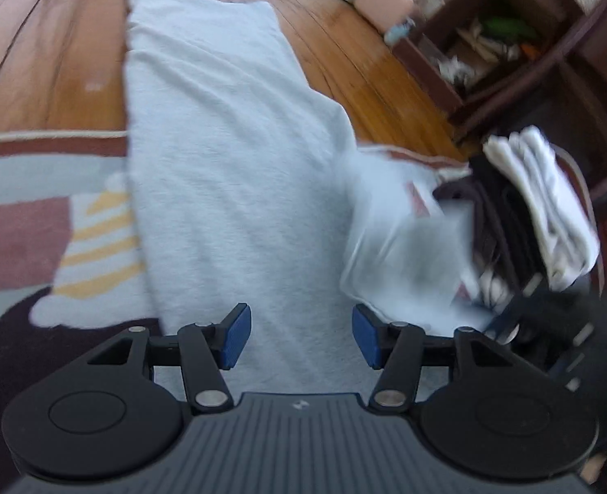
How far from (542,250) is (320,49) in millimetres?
546

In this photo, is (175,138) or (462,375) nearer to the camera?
(462,375)

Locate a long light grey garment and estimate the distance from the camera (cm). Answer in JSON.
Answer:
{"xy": [230, 183], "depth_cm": 24.1}

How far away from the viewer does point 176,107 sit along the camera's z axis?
24.6cm

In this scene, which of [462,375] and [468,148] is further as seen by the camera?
[468,148]

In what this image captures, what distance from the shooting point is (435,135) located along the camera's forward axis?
2.303ft

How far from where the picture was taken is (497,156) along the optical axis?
14.91 inches

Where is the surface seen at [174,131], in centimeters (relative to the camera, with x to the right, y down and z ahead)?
(-11.1, -10.0, 23.3)

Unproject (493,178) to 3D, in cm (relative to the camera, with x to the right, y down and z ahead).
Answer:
(29.2, -10.6, 39.4)

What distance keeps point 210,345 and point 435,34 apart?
122.5cm

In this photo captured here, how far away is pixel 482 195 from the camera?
0.40 meters

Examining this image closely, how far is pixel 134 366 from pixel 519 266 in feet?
1.53

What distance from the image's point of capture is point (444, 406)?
0.183 feet

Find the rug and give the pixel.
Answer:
(22, 231)

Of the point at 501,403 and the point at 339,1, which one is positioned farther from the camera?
the point at 339,1

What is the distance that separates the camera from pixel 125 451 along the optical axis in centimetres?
4.0

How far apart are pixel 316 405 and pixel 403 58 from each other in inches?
45.48

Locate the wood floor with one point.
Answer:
[43, 67]

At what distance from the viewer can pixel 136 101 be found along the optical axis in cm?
21.9

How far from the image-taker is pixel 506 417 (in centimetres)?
4.8
